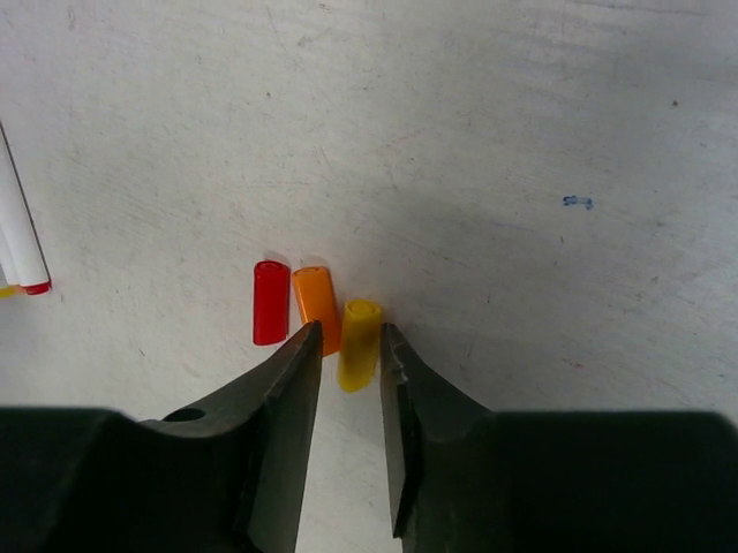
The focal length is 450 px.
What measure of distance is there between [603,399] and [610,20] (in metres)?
0.09

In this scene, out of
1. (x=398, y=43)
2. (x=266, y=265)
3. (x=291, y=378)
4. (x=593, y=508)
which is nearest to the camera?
(x=593, y=508)

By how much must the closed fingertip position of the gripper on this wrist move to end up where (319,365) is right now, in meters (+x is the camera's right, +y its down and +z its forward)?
(-0.011, 0.012, 0.005)

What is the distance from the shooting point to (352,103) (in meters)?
0.13

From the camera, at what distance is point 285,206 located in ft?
0.51

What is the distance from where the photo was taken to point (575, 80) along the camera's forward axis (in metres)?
0.10

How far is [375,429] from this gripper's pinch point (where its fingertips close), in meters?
0.04

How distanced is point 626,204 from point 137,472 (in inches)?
4.33

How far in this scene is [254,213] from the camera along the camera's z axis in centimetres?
16.2

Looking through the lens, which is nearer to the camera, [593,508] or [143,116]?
[593,508]

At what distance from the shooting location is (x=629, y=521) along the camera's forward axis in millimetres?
30

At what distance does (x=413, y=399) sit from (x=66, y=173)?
210mm

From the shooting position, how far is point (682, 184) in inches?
3.88

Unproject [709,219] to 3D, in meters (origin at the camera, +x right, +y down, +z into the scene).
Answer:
(0.075, -0.014, 0.098)

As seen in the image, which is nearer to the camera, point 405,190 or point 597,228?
point 597,228

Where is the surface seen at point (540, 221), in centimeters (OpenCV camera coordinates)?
(4.4, -1.6, 11.6)

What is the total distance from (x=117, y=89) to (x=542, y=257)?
16.9 centimetres

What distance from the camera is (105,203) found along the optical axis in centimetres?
20.4

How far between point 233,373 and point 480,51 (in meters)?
0.16

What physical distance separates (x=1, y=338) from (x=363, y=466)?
0.981 feet

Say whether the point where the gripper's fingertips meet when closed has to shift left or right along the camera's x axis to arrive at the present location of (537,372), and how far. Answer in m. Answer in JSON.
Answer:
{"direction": "right", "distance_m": 0.055}

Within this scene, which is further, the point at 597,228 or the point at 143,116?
the point at 143,116

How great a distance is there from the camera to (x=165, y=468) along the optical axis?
0.147 ft

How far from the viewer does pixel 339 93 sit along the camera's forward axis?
0.13 metres

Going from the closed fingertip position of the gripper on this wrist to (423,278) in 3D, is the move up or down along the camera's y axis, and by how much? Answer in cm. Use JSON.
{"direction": "up", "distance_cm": 1.8}

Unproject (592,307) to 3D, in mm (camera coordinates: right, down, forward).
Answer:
(58, 6, 117)

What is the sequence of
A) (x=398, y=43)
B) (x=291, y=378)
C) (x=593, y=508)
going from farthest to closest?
(x=398, y=43) > (x=291, y=378) > (x=593, y=508)
